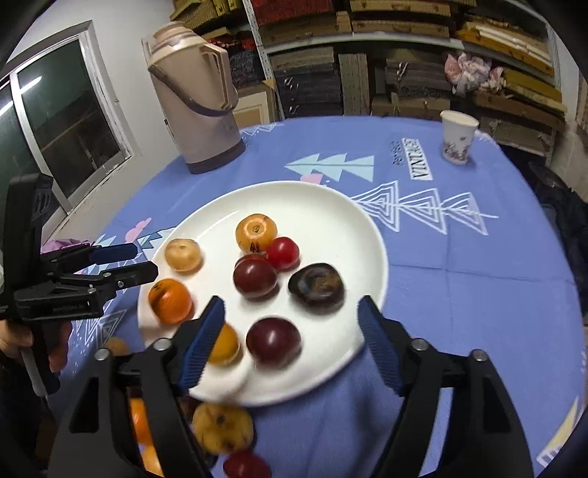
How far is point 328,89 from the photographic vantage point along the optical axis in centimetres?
109.1

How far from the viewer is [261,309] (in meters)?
0.202

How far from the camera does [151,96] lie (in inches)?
41.45

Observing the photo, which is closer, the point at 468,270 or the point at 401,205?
the point at 468,270

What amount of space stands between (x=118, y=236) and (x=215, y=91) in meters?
0.371

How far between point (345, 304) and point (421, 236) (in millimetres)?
122

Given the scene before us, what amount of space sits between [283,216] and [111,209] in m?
1.318

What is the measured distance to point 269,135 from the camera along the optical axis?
535 mm

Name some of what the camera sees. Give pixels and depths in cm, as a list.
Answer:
- beige thermos jug (198, 110): 36.8 cm
- white plate (331, 212): 24.9 cm
- tan round fruit (182, 255): 23.2 cm
- dark purple fruit (316, 288): 17.8 cm
- paper cup (458, 141): 27.5 cm

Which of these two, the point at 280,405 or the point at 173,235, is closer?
the point at 280,405

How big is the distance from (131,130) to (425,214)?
5.104 feet

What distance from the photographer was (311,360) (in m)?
0.152

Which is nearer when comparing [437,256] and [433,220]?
[437,256]

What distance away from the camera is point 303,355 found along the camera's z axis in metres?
0.161

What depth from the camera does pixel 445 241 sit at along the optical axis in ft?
0.681

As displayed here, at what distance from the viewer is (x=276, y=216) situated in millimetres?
282

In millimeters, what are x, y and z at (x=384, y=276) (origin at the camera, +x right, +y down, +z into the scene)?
(73, 26, 163)

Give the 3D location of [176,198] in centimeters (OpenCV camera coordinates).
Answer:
(-23.6, -9.1, 41.9)
